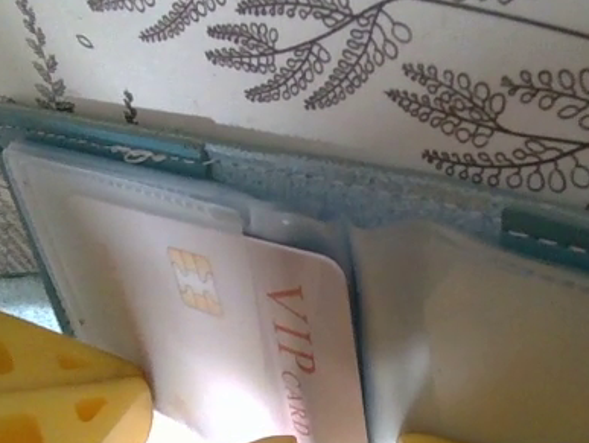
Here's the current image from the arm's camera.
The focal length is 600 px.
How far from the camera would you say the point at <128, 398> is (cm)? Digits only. 11.1
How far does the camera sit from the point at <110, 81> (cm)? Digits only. 9.5
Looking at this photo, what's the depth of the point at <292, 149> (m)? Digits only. 0.079
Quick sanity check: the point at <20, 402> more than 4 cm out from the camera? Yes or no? yes
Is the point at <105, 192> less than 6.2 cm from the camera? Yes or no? no
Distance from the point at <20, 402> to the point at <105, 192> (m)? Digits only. 0.037
